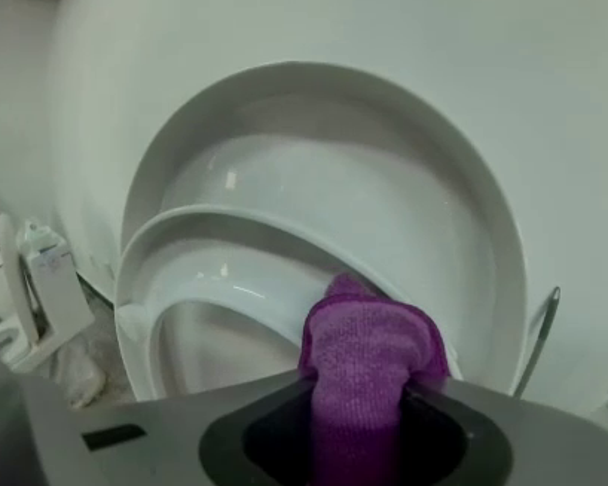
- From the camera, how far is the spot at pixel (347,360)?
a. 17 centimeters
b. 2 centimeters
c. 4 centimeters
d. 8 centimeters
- d.
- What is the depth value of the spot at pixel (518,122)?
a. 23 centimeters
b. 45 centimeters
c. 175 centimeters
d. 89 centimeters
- a.
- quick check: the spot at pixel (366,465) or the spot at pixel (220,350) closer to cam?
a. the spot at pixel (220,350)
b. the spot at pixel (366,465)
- b.
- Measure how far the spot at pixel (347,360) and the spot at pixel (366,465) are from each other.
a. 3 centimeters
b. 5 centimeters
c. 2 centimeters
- b.
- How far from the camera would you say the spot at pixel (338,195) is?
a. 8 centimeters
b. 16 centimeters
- b.
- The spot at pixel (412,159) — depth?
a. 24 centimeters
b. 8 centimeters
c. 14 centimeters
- c.
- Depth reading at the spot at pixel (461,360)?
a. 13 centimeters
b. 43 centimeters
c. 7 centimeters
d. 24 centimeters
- a.
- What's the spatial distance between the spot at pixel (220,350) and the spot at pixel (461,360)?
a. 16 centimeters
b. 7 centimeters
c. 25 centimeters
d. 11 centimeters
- c.
